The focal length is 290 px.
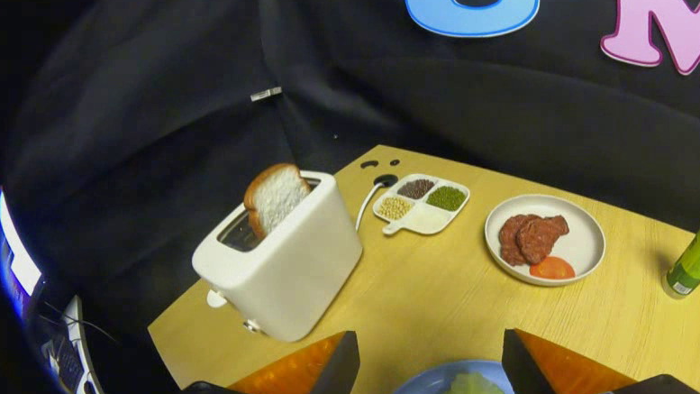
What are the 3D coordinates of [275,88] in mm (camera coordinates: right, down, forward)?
(-260, -392, 875)

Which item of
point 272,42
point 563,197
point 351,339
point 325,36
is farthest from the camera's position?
point 272,42

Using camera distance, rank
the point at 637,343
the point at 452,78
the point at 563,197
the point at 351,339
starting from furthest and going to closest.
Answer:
the point at 452,78, the point at 563,197, the point at 637,343, the point at 351,339

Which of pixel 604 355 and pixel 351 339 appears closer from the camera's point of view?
pixel 351 339

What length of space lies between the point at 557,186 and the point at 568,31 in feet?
1.277

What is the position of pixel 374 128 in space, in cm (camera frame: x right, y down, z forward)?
(6.1, -22.5, 82.8)

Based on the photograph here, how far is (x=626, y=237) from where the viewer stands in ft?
1.107

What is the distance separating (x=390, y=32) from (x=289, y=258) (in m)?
0.594

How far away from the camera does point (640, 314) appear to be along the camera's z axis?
22.3 centimetres

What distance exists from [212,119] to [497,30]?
763mm

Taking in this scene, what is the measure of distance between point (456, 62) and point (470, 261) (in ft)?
1.500

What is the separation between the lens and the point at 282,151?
976 mm

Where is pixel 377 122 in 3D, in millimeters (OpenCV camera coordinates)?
(68, -239, 802)

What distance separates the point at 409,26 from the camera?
54.5 cm

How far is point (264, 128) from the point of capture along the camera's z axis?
0.908 meters

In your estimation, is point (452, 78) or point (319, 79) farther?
point (319, 79)

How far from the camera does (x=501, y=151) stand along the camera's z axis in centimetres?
58.8

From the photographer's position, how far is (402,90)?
67.5 cm

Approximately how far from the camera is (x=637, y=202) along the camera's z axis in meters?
0.394

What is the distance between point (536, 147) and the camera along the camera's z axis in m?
0.518

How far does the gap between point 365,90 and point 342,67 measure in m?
0.106

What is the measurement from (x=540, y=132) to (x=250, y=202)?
539 mm
